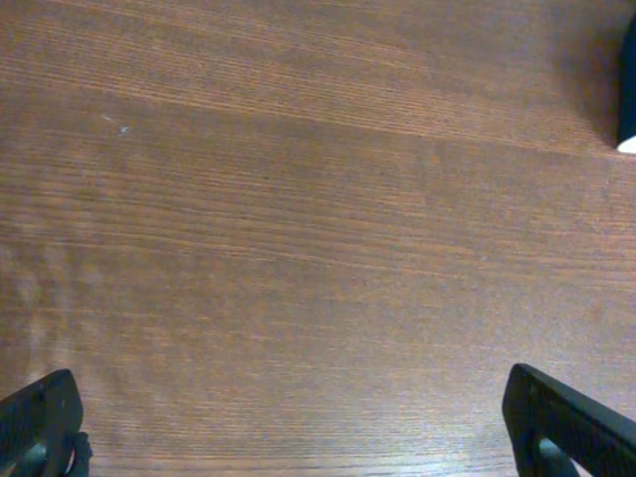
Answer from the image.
Distance from camera to point x=121, y=220: does it exceed 21 in? True or false? -> False.
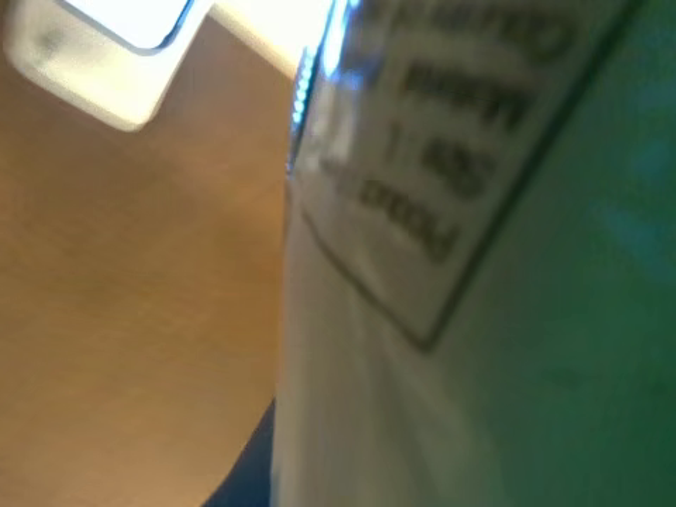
Distance from camera to point x=48, y=442: does it exceed 20 in? True or false? -> False.
